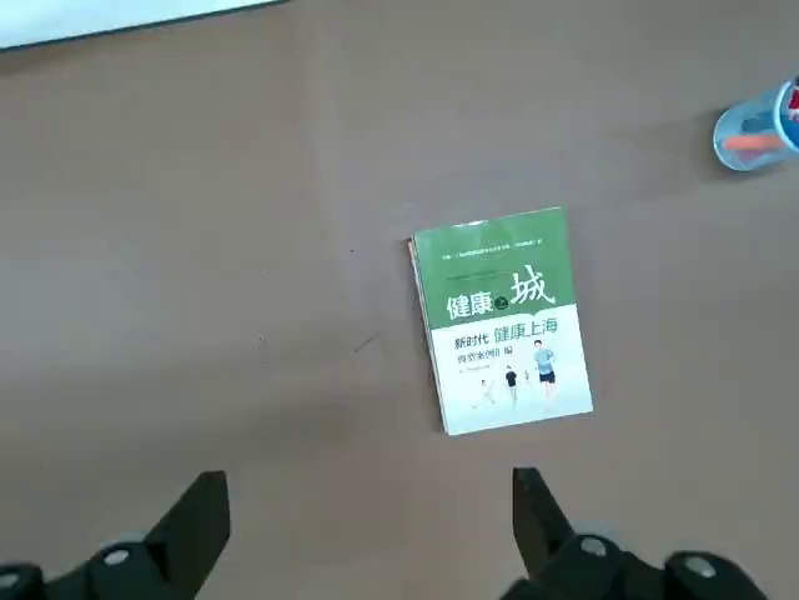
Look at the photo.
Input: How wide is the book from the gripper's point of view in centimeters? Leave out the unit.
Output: 17.4
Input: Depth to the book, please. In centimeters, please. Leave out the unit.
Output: 55.4
